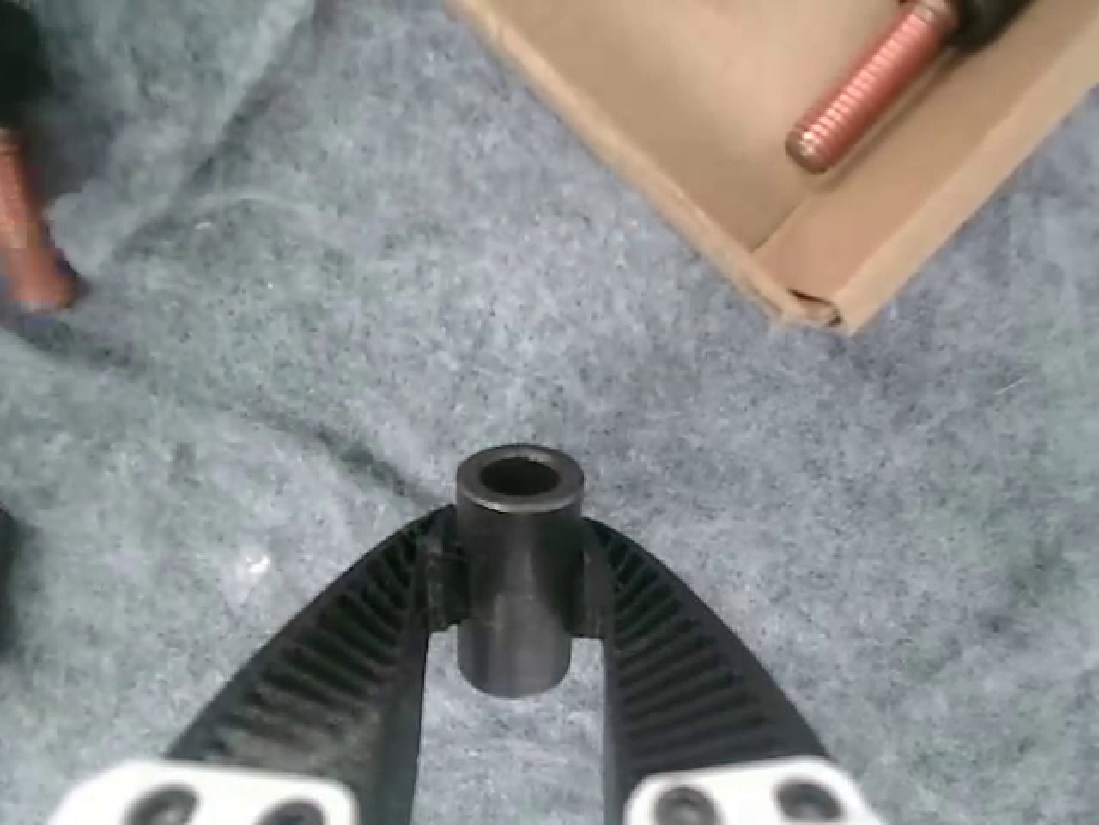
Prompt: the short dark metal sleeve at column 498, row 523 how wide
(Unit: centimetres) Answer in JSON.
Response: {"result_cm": 1.6}

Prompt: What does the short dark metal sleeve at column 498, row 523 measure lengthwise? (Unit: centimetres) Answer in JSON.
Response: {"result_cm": 3.9}

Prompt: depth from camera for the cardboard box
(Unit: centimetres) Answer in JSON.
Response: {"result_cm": 13.8}

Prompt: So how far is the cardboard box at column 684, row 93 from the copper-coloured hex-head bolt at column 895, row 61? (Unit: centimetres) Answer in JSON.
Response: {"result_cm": 3.5}

